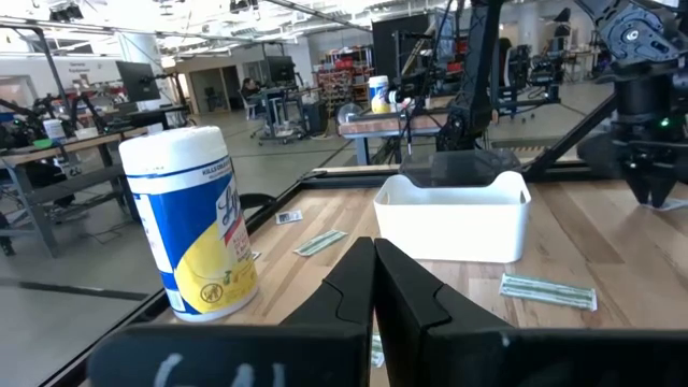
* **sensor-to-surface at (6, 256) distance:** 9.5 ft
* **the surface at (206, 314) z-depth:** 1.3 ft
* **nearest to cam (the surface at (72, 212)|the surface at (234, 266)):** the surface at (234, 266)
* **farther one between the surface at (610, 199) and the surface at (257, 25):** the surface at (257, 25)
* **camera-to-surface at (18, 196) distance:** 8.6 ft
